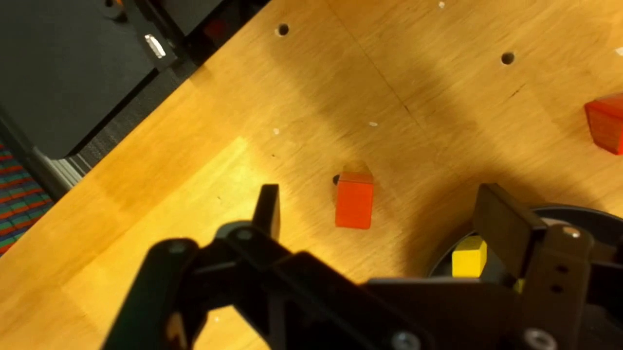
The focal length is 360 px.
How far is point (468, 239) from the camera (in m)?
0.282
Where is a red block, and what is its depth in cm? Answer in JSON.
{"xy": [604, 110], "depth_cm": 24.6}
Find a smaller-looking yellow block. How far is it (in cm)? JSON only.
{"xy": [470, 251], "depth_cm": 26.7}
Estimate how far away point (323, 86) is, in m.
0.296
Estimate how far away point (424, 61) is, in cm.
28.0
